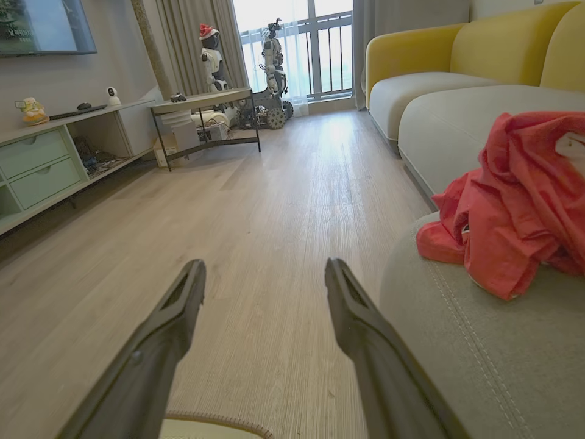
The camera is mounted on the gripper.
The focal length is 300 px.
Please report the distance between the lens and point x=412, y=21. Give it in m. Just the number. 3.01
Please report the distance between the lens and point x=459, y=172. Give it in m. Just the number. 0.86
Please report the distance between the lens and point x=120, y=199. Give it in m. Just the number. 1.81
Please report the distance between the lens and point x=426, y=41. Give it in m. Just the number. 2.45
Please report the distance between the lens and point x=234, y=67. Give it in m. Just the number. 3.33
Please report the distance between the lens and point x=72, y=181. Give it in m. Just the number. 1.55
